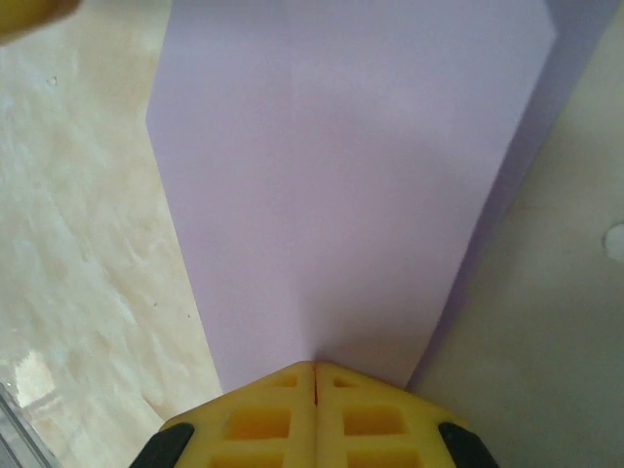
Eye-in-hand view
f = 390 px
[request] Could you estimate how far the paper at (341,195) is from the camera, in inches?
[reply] 3.2 inches
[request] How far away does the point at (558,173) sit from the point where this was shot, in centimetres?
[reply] 6.3 centimetres
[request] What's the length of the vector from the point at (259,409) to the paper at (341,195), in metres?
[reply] 0.045 metres
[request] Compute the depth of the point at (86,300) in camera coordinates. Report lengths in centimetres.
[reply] 15.2 centimetres
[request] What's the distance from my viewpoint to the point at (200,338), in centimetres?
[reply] 11.7 centimetres
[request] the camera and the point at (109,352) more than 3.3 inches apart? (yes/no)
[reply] yes
